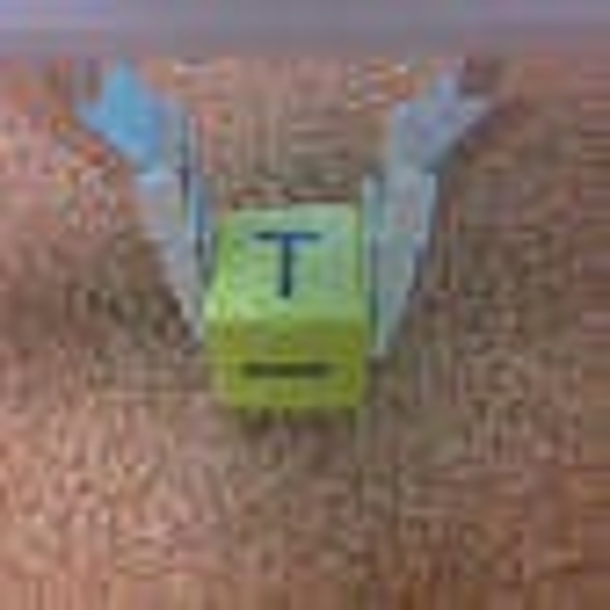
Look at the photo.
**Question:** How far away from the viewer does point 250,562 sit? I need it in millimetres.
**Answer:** That's 180 millimetres.

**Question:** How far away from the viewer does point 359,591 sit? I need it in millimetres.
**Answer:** That's 174 millimetres.

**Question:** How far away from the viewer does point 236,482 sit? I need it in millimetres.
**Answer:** That's 193 millimetres.

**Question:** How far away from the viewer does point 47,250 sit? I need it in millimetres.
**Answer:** That's 249 millimetres.

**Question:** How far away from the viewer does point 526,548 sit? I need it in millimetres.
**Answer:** That's 176 millimetres.

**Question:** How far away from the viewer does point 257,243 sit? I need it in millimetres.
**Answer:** That's 185 millimetres.

